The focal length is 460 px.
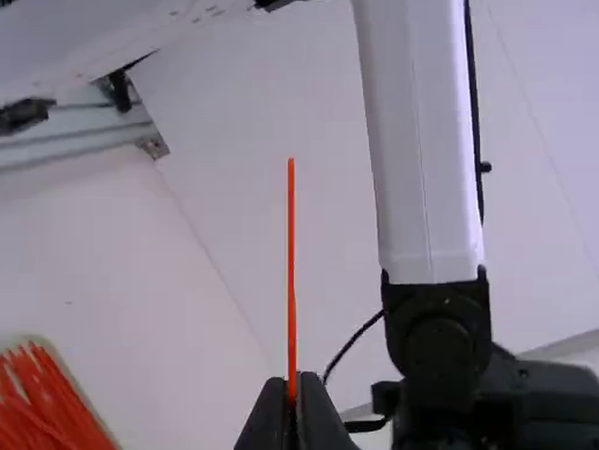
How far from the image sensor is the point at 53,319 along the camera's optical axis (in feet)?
1.616

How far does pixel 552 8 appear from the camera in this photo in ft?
2.145

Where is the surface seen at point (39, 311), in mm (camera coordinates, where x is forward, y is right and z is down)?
(482, -282, 94)

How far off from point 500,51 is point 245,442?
0.746 meters

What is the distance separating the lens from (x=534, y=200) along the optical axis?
73.4 cm

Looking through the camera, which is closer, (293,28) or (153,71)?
(293,28)

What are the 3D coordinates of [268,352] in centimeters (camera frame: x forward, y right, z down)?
(90.7, -6.2, 25.6)

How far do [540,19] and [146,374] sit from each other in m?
0.741

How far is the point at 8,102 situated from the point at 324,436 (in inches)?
13.04

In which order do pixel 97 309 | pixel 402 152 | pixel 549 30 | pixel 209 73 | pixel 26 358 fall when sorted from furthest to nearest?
pixel 209 73, pixel 549 30, pixel 97 309, pixel 26 358, pixel 402 152

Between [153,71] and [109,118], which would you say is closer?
[109,118]

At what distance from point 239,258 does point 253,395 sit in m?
0.248

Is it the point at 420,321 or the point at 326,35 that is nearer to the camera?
the point at 420,321

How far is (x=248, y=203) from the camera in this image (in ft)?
2.696

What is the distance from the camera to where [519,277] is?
2.544ft

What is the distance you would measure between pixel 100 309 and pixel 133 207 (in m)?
0.202

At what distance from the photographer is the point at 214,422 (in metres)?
0.671

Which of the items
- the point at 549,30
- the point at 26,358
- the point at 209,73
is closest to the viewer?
the point at 26,358

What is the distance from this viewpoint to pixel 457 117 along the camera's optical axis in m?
0.232

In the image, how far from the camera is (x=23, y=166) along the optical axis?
1.736 feet

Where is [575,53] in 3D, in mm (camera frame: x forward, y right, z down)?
(665, 400, -249)

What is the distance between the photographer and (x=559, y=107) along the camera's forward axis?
688mm

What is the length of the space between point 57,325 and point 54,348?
0.029 meters
